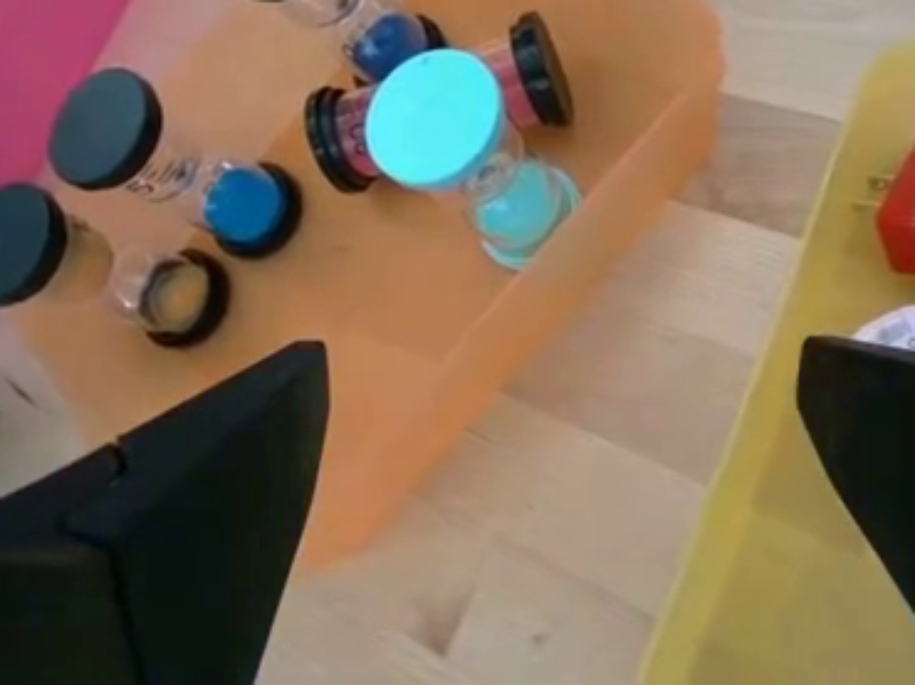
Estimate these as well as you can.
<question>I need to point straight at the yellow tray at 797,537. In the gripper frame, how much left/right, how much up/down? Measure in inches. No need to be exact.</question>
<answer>3 inches right and 5 inches down</answer>
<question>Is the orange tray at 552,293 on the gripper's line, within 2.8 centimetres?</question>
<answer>no</answer>
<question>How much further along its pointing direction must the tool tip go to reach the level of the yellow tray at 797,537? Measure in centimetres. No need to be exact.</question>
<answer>roughly 11 centimetres</answer>
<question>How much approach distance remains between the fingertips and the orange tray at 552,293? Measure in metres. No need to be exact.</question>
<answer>roughly 0.16 metres</answer>
